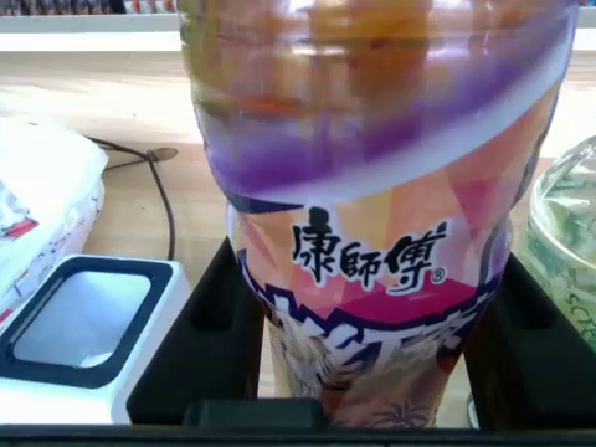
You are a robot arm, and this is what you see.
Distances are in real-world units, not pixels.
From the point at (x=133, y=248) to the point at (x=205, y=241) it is 2.8 in.
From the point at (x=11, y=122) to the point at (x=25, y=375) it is 14.7 in.
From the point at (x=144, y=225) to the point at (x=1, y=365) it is 9.1 in.
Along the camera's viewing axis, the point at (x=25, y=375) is 8.7 in out.
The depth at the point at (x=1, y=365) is 9.0 in.
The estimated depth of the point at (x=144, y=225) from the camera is 17.7 in.
